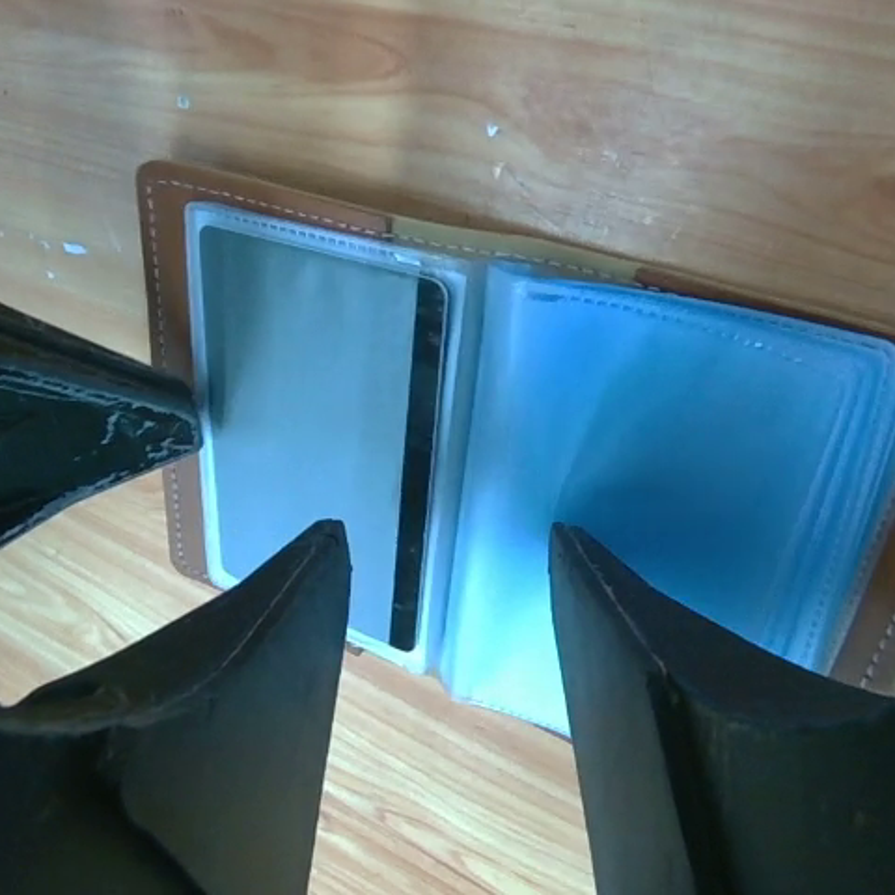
Would a 7 cm advance of the gripper push its fingertips past the spot where they're even with the credit card at (301, 411)? Answer yes or no. -> yes
Horizontally speaking, would a leftward step take the gripper away from the credit card at (301, 411)? Answer yes or no. -> no
